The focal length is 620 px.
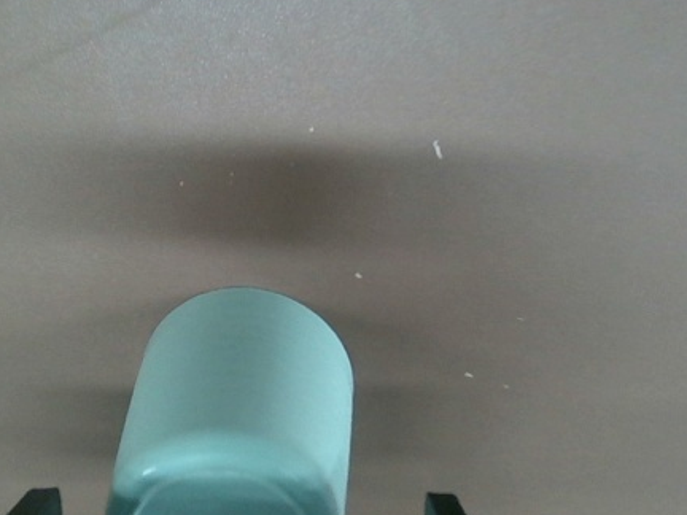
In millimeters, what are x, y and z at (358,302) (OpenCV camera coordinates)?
(5, 15, 210)

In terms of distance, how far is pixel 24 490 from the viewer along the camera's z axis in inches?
8.59

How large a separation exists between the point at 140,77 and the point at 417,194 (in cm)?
9.4

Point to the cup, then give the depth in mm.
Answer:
[231,480], 128 mm

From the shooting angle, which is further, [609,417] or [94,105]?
[609,417]

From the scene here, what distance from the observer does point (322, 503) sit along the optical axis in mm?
135

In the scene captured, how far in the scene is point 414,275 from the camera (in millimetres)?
209

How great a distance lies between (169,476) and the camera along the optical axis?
0.127m

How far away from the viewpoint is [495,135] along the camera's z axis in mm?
199

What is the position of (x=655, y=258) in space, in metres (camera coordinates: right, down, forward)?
(0.104, 0.001, 0.214)

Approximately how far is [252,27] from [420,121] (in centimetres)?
5.9

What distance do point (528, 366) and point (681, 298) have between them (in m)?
0.056

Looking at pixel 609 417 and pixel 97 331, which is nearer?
pixel 97 331

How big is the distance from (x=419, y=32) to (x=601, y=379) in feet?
0.442

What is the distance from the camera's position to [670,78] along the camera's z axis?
19.9 centimetres

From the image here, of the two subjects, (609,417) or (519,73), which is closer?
(519,73)

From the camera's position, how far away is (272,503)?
0.430ft

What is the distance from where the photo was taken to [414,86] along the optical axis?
0.193 m
